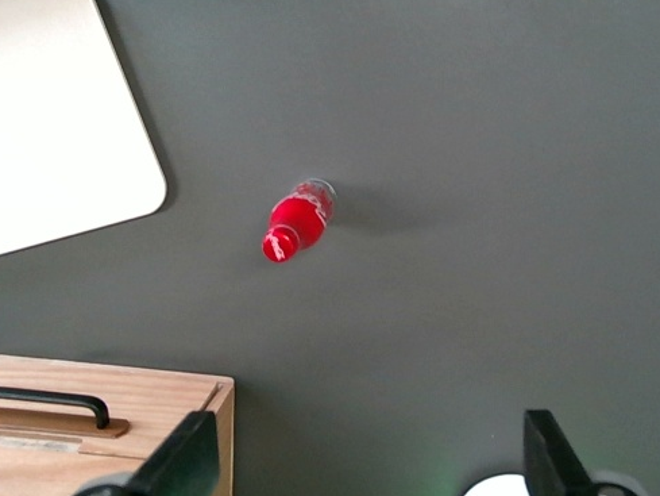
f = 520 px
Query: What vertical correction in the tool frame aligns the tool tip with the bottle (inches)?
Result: 1.3 inches up.
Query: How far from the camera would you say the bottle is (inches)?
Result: 17.9 inches.
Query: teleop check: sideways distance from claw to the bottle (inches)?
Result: 3.0 inches left.
